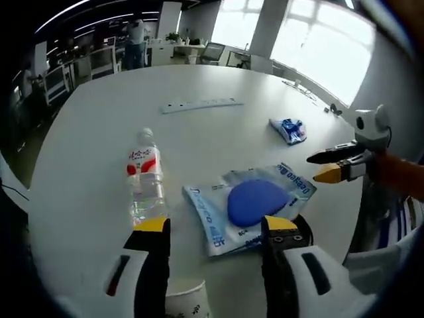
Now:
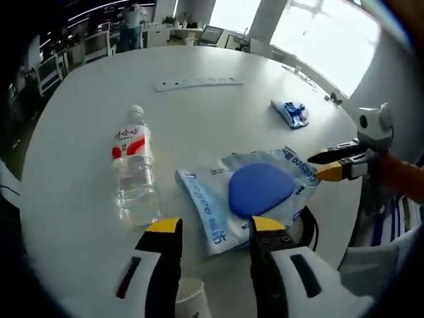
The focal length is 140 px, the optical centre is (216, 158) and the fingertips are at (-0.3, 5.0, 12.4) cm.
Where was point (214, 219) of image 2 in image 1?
[214, 227]
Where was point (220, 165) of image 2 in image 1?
[221, 181]
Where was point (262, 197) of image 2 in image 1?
[257, 208]
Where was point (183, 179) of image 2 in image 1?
[189, 193]
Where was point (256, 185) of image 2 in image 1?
[252, 198]
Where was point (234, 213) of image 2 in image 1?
[232, 222]
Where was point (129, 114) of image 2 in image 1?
[139, 136]
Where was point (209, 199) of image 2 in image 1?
[210, 210]
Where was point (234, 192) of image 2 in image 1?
[232, 204]
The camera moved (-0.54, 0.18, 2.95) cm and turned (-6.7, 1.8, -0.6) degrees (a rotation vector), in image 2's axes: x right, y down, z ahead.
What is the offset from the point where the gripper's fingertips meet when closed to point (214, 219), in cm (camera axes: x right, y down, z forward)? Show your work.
Match in image 1: (214, 227)
Lens distortion: too large to triangulate
Estimated depth ~ 13.3 cm
Right of the camera ~ -0.2 cm
Down from the camera ~ 6.3 cm
From the fingertips = (right, down, depth) - fingertips = (-0.2, 6.3, 13.3) - (-0.3, 5.0, 12.4) = (0.1, 1.3, 0.9) cm
Between the fingers? maybe
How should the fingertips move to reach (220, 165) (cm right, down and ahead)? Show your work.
Match in image 1: (221, 181)
Lens distortion: small
Without the rotation = (221, 181) rotated by (6.7, -1.8, 0.6) degrees = (216, 164)
Disparity in x = 216 - 220 = -4 px, too small to triangulate
Estimated depth ~ 20.0 cm
Right of the camera = (x - centre x) * depth / focal length = (220 - 216) * 20.0 / 140 = 0.6 cm
Down from the camera = (y - centre y) * depth / focal length = (165 - 158) * 20.0 / 140 = 1.0 cm
From the fingertips = (right, down, depth) - fingertips = (0.6, 1.0, 20.0) - (-0.3, 5.0, 12.4) = (0.9, -4.0, 7.6) cm
Between the fingers? no
